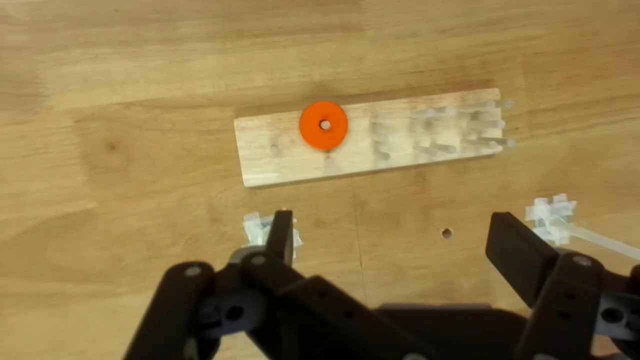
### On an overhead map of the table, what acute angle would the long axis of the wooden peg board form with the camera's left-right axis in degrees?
7°

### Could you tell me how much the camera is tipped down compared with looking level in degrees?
80°

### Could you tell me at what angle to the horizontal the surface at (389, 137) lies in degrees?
1°

